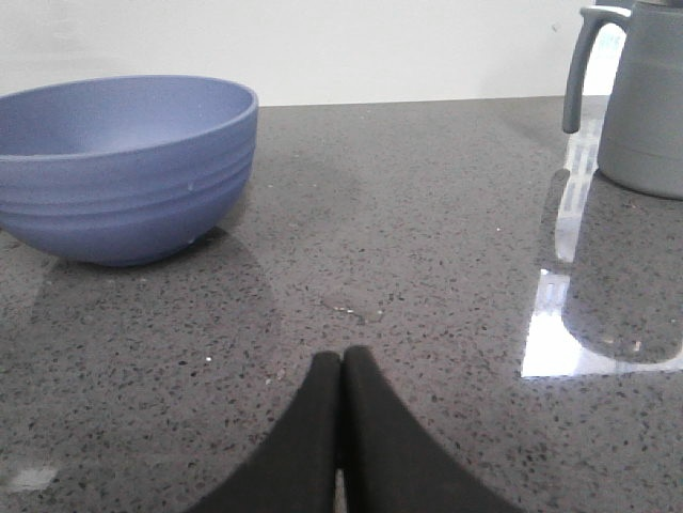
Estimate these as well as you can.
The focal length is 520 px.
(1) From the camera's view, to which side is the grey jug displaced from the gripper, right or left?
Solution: Right
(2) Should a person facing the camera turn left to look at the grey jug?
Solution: Yes
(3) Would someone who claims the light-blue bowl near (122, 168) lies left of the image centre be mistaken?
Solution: No
